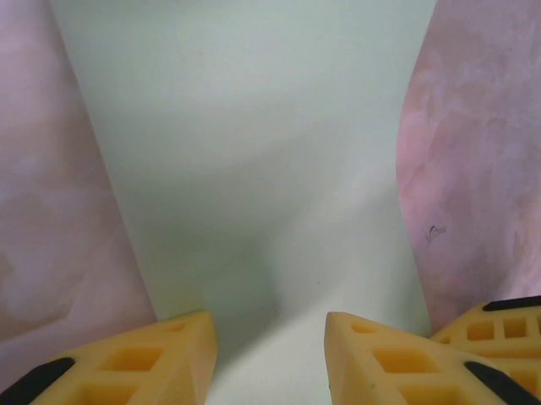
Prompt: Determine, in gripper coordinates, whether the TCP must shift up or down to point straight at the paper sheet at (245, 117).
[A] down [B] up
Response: B

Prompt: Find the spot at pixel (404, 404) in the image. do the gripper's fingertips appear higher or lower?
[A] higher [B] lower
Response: A

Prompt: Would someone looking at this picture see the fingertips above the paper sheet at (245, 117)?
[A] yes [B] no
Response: B

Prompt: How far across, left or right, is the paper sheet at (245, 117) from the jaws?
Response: left by 0.7cm

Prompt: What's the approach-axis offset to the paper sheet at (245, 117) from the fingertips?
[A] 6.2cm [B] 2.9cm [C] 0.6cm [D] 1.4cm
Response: B

